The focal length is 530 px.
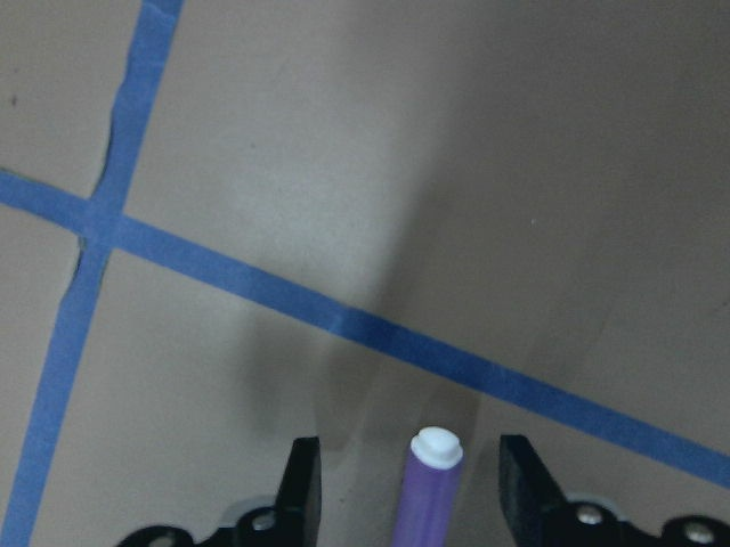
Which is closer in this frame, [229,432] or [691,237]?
[691,237]

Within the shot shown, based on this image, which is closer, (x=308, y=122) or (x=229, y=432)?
(x=308, y=122)

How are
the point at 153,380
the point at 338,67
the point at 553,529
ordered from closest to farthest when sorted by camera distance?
the point at 553,529 < the point at 338,67 < the point at 153,380

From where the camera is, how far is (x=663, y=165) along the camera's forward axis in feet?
0.46

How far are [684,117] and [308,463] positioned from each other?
0.13 metres

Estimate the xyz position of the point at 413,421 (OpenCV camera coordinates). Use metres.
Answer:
(0.014, 0.044, 0.160)

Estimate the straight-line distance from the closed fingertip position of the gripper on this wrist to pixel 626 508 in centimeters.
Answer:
7.0

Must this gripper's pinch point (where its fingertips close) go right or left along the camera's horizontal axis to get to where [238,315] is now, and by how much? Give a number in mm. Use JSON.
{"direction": "left", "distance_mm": 50}

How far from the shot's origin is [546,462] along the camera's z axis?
16.2 centimetres

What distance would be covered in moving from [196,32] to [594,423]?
15.6 centimetres

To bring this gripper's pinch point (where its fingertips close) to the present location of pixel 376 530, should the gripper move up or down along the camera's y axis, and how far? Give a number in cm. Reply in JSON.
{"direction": "down", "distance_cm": 2.5}

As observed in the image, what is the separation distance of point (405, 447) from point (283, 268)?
2.62 inches

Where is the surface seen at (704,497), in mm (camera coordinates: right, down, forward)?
(104, 69, 163)

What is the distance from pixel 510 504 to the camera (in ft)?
0.48

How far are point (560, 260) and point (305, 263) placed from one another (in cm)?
7.1

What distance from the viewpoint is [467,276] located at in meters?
0.15

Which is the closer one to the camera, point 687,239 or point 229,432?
point 687,239

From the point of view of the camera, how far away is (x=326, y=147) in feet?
0.46

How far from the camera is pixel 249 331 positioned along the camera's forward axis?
0.15 meters

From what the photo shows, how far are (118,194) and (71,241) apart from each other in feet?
0.07

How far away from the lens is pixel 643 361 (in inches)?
6.01

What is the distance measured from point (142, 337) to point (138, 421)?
0.03m

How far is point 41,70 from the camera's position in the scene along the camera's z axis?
0.14 m

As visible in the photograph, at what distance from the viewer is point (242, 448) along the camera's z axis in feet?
0.54

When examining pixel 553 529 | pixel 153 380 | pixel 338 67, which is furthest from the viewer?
pixel 153 380

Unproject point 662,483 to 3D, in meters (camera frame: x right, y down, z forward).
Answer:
(0.090, 0.064, 0.162)

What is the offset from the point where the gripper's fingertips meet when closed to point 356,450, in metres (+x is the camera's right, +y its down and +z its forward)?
(-0.016, -0.003, 0.003)
